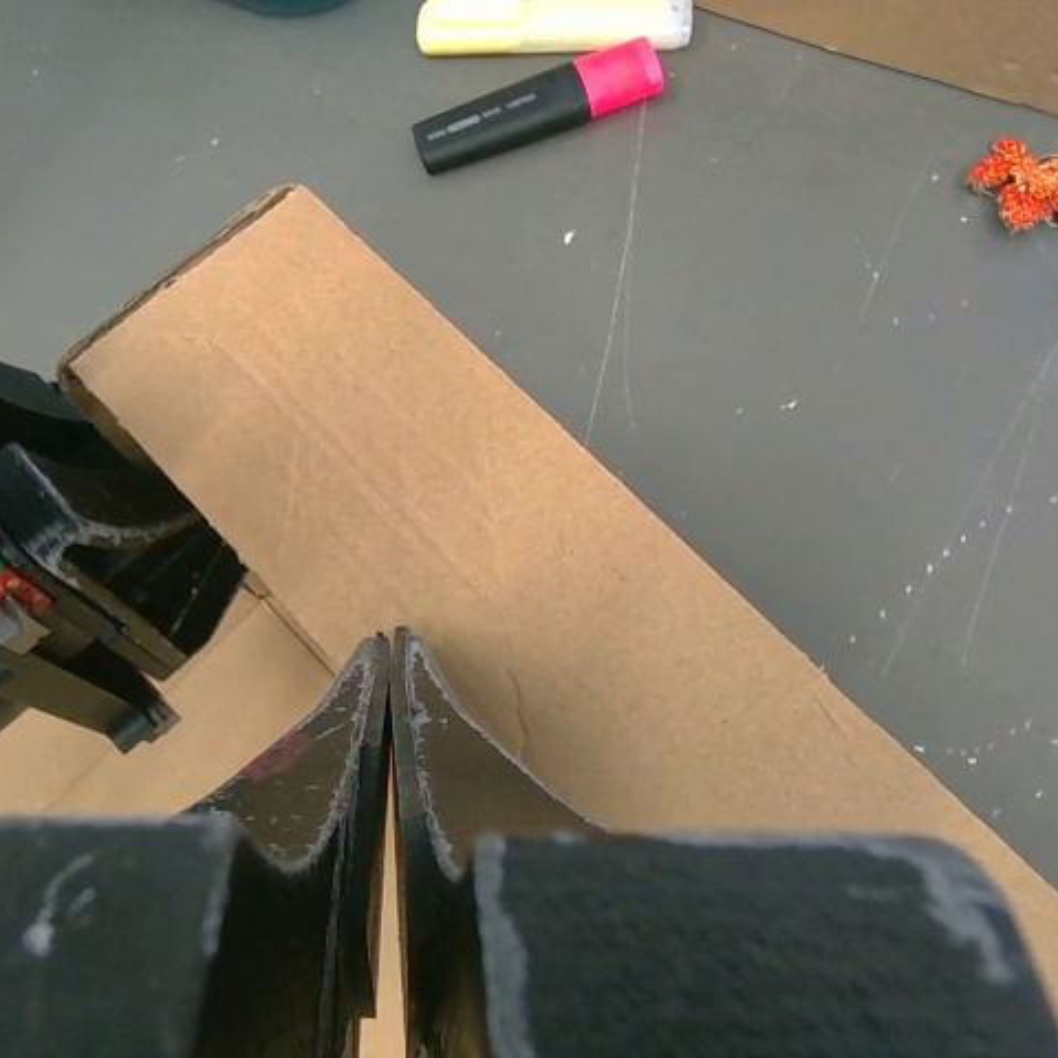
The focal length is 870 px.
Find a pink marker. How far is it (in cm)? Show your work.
Pixel: (594, 87)
Endpoints: (422, 154), (658, 61)
Apparent span = sqrt((658 - 422)^2 + (154 - 61)^2) = 254 px
Real span: about 10.5 cm
Depth = focal length * real span / apparent span = 870 * 10.5 / 254 = 36.0 cm
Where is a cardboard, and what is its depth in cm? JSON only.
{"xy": [1048, 56], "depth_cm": 32.8}
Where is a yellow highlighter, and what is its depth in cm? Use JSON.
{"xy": [486, 38], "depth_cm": 37.5}
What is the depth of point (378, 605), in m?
0.153
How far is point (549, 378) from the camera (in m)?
0.348
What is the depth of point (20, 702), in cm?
16.9
